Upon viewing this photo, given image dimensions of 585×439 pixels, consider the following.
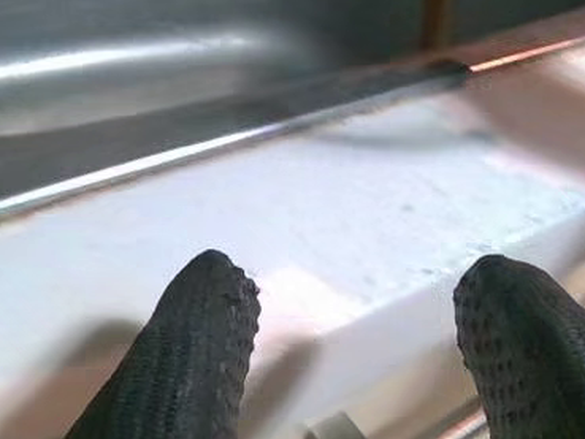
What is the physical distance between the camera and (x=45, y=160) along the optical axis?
0.161m

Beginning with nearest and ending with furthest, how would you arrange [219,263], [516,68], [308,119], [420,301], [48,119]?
1. [219,263]
2. [420,301]
3. [308,119]
4. [516,68]
5. [48,119]

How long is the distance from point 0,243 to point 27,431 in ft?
0.150

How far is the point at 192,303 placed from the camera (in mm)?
85

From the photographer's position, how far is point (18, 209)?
0.147 meters

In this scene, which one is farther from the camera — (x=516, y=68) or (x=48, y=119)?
(x=48, y=119)

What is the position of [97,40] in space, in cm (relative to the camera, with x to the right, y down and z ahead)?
(-16.4, -14.9, 53.6)

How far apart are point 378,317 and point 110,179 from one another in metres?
0.074

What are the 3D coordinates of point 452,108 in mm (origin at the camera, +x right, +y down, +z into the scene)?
(53, -37, 213)

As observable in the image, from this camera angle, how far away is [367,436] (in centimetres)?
23.0

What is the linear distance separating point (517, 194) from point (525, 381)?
4.66 inches

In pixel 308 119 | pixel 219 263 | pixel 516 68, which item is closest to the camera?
pixel 219 263

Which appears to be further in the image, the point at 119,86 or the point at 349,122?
the point at 119,86

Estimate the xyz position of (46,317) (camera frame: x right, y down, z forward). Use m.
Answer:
(-0.050, 0.020, 0.127)

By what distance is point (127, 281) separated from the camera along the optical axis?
0.451 ft

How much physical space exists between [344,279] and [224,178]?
4.4 centimetres

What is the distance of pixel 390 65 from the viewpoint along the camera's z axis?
0.744 ft

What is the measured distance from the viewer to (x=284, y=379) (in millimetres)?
139

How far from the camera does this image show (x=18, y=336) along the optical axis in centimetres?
12.2

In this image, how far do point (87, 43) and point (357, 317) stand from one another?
463 millimetres

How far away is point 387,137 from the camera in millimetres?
194

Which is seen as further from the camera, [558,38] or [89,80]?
[89,80]
